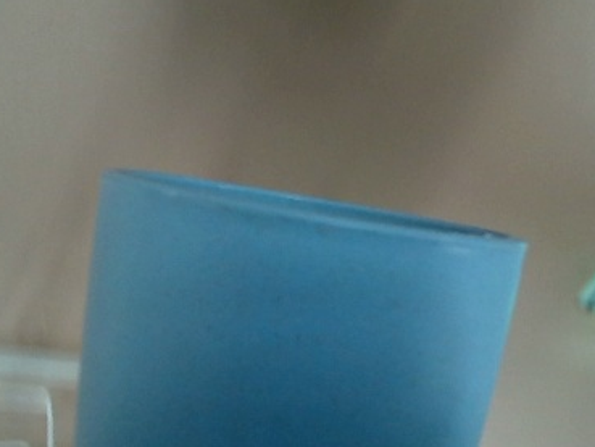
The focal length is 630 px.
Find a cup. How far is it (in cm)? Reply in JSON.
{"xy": [289, 394], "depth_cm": 8.4}
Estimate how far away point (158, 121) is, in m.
0.386
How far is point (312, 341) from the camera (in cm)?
8.3
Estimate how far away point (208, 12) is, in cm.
35.8
